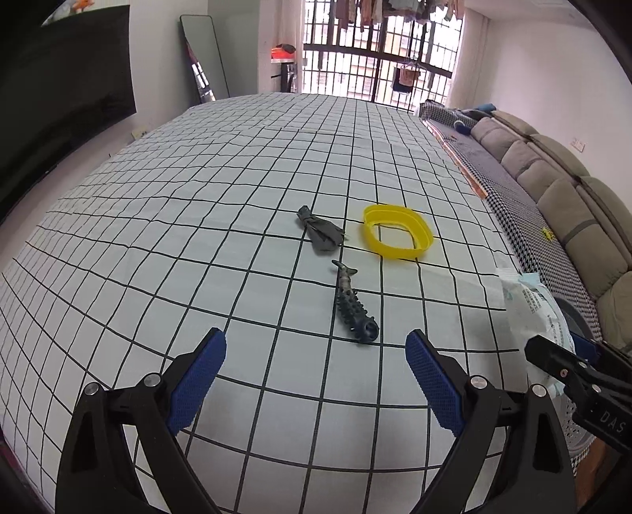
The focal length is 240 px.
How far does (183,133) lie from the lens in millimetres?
471

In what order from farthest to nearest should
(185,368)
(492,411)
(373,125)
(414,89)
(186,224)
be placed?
1. (414,89)
2. (373,125)
3. (186,224)
4. (185,368)
5. (492,411)

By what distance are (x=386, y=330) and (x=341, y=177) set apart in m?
0.23

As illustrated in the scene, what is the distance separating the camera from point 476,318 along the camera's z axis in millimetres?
189

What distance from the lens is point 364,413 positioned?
136mm

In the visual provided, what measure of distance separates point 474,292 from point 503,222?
1.01 metres

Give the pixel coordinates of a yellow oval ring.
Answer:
(397, 231)

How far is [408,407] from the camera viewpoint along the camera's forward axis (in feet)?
0.46

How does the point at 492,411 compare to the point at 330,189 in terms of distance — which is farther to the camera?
the point at 330,189

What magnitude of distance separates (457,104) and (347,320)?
395.2cm

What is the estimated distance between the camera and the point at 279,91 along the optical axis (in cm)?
242.4

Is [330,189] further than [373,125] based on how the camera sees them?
No

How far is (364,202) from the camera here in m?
0.29

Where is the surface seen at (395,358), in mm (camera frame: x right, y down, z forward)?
(59, 69, 164)

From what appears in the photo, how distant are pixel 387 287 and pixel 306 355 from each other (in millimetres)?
94

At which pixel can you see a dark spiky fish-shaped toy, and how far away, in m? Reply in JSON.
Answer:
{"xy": [352, 305], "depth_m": 0.177}

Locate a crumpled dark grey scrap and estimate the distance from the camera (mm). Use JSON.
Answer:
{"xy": [322, 233], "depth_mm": 232}

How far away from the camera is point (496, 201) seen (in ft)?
3.18

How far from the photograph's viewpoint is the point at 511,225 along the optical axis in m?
0.84

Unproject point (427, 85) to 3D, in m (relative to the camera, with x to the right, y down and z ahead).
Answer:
(1.747, -2.813, 2.736)
